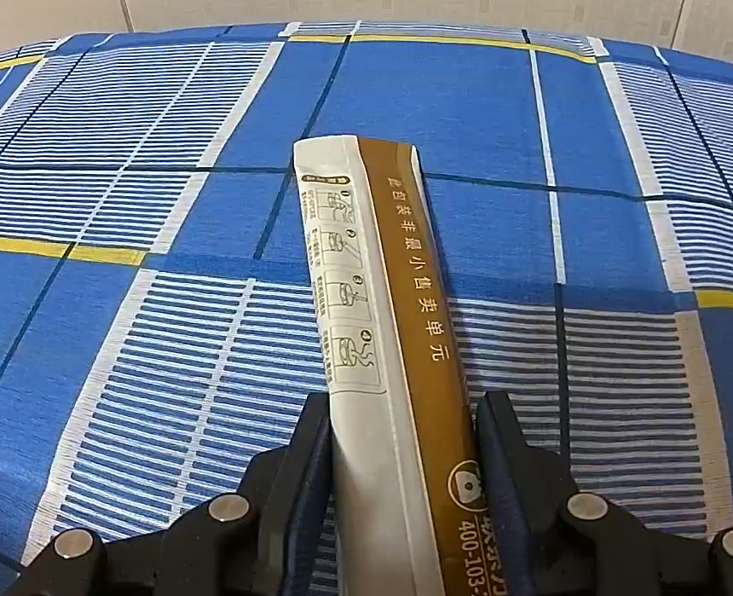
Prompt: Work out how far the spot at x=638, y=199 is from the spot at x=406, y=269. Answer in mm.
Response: Close to 97 mm.

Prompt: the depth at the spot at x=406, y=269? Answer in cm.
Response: The depth is 14.2 cm.

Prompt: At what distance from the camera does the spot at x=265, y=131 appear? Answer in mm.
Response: About 209 mm from the camera.

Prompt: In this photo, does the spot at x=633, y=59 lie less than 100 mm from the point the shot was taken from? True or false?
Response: false

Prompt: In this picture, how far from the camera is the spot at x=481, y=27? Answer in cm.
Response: Around 25.9 cm.

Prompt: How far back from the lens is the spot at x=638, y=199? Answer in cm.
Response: Close to 17.1 cm.

